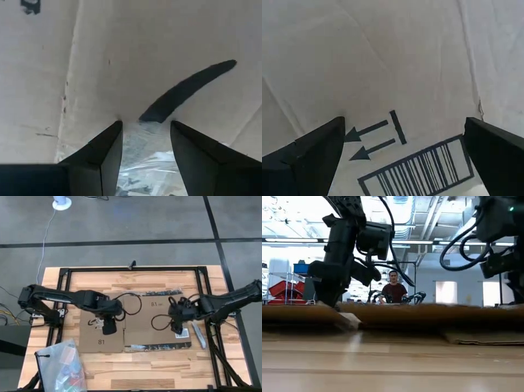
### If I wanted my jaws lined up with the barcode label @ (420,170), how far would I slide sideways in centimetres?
1.6 cm right

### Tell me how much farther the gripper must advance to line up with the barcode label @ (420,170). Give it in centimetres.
2.2 cm

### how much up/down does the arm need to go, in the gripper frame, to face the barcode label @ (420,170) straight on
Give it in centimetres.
5.4 cm down

